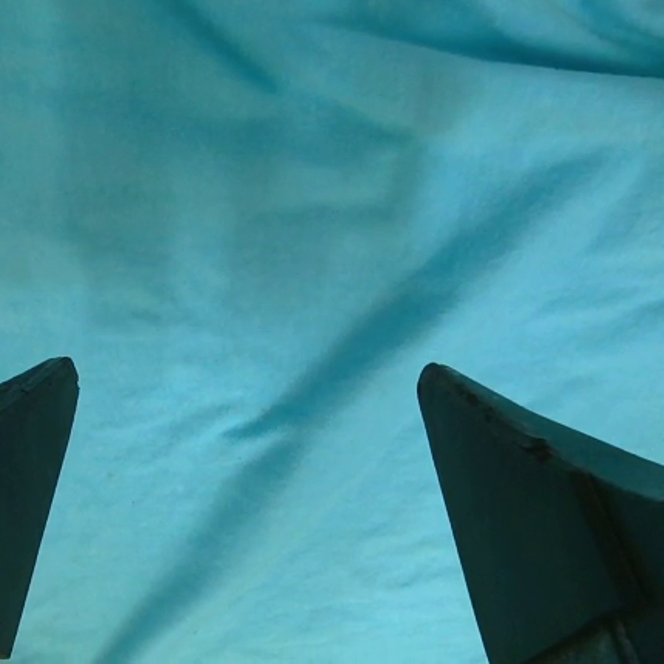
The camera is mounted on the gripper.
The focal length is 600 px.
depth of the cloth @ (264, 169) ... 16.5 cm
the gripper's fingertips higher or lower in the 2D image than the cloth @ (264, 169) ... lower
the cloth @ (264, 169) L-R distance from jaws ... 0.4 cm to the right
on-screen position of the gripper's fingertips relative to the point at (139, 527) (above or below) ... above
